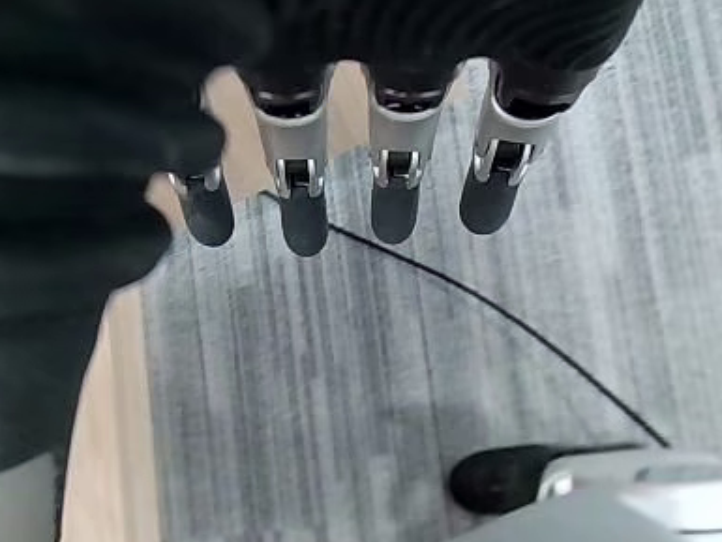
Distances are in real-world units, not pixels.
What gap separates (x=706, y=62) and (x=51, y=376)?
27.36 inches

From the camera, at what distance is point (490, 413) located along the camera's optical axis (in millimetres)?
571

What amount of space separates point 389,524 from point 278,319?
0.785ft

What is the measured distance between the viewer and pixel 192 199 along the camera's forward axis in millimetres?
154

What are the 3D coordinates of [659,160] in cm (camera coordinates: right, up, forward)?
(27.2, 9.7, 61.2)

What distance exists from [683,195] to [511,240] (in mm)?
151

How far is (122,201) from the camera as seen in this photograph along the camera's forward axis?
0.201 feet

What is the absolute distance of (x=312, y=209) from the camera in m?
0.193

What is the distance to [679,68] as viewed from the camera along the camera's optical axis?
63.3 centimetres

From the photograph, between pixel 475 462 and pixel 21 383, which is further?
pixel 475 462

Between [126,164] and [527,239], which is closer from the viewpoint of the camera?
[126,164]

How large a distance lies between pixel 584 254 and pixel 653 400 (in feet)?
0.483

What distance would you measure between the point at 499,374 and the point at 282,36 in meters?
0.533

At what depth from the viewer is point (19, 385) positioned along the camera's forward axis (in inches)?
2.29

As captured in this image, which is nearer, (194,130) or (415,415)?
(194,130)

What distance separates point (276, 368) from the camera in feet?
1.992

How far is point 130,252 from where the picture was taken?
0.064 m

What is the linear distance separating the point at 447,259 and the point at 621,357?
0.183m

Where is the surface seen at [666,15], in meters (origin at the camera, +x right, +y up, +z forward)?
(0.285, 0.236, 0.647)

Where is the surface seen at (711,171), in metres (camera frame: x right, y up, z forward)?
(0.313, 0.085, 0.601)

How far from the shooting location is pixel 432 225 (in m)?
0.628
